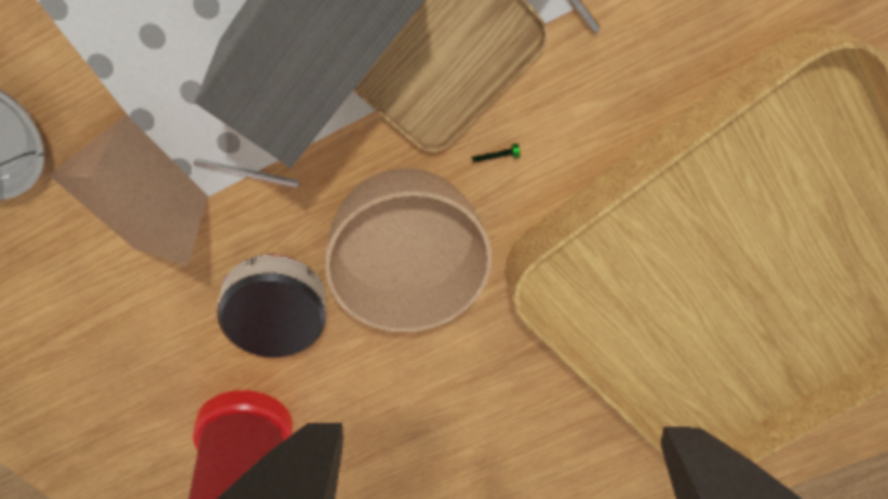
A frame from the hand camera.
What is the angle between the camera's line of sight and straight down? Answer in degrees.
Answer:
33 degrees
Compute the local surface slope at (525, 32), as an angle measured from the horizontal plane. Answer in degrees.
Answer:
0 degrees
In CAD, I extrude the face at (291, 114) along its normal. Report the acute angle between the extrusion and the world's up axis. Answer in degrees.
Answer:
0 degrees
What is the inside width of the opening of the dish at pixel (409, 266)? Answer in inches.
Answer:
4.6 inches
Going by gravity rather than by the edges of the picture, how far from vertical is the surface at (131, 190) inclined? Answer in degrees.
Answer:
0 degrees
